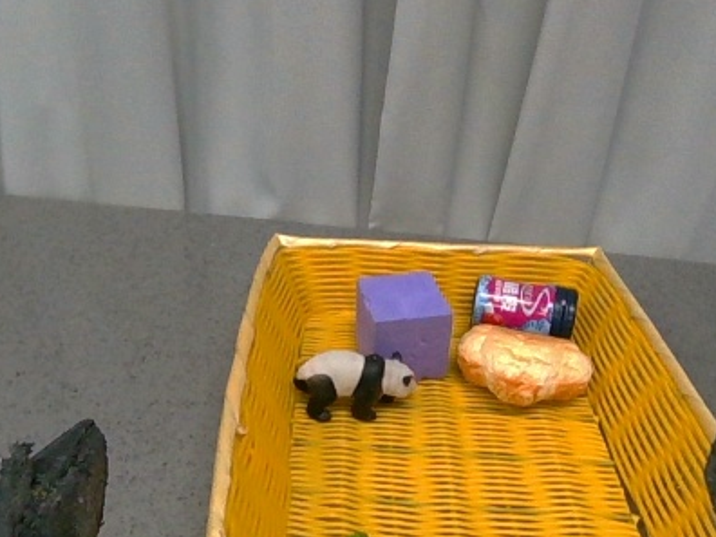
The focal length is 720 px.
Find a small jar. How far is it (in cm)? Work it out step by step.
Location: (534, 308)
Edge pixels: (474, 299), (576, 313)
Span in the image = sqrt((576 - 474)**2 + (313 - 299)**2) = 103 px
Actual span ~ 7.7 cm
Distance = focal length * actual span / span in the image = 720 * 7.7 / 103 = 53.8 cm
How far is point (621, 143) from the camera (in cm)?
69.3
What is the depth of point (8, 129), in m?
0.747
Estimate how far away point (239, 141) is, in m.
0.736
